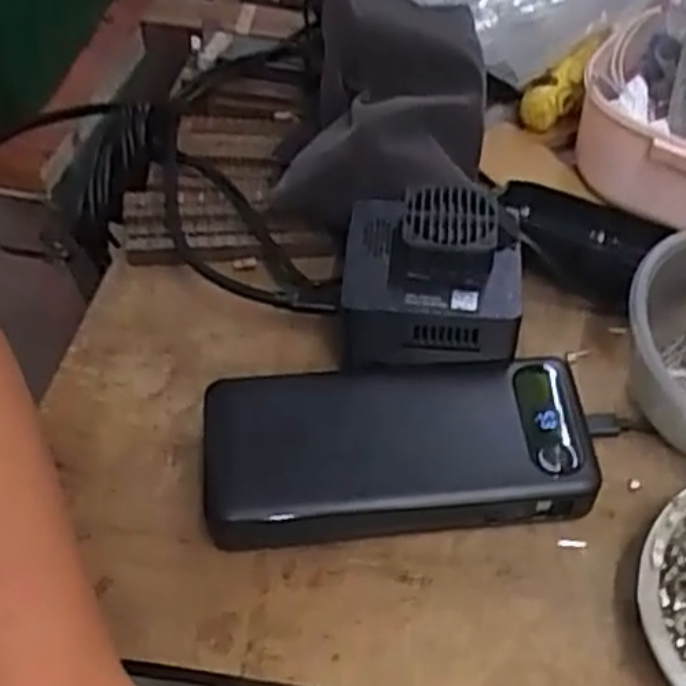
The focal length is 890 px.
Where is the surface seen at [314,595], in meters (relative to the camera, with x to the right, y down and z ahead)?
(-0.011, 0.099, 0.337)

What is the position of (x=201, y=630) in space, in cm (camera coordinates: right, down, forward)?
(-5.4, 11.0, 33.0)

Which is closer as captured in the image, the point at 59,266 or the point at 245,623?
the point at 245,623

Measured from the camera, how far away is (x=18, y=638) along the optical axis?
26.2cm

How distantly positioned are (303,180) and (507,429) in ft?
0.547

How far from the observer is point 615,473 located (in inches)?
14.54

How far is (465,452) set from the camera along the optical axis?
1.178ft

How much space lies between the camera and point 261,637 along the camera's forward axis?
0.325m

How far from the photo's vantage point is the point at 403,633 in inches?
12.82

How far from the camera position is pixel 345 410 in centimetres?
37.6

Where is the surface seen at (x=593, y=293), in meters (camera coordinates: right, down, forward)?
(0.126, -0.023, 0.447)

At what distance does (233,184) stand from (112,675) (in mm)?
280

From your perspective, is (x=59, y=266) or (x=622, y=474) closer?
(x=622, y=474)

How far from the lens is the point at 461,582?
13.40 inches

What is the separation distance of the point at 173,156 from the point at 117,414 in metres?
0.162

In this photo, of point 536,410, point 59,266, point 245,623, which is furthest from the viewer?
point 59,266

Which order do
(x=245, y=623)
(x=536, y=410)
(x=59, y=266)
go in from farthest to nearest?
(x=59, y=266) → (x=536, y=410) → (x=245, y=623)

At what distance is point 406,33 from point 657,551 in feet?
0.982

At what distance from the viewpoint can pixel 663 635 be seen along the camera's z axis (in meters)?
0.298

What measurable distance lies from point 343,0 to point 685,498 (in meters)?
0.295

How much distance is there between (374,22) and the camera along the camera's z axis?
0.482m

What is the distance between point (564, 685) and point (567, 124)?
0.332 metres
